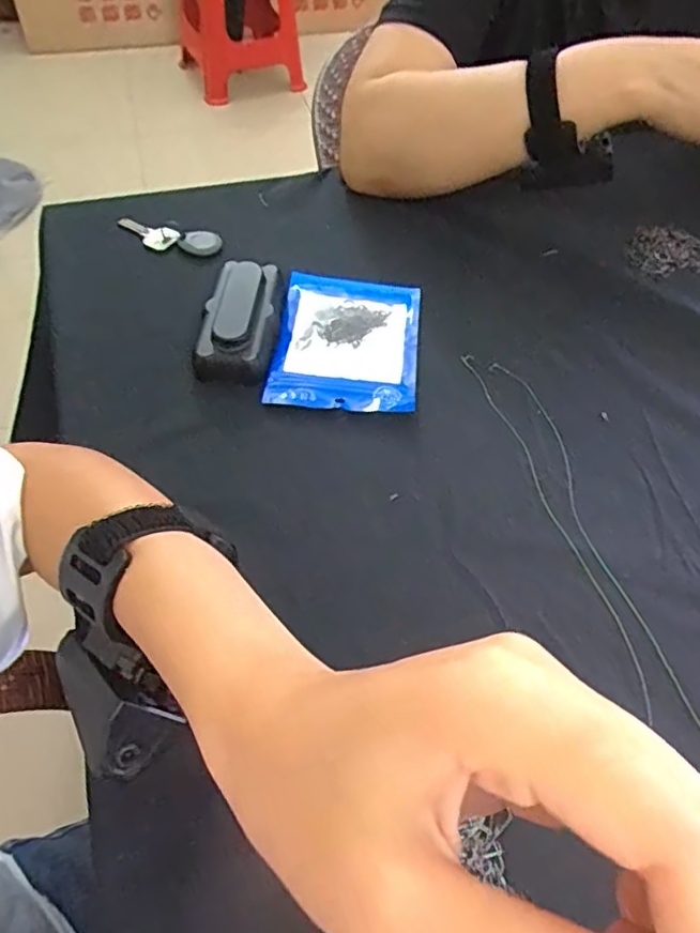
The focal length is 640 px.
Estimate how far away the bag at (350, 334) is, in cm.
46.1
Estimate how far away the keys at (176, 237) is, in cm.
54.1
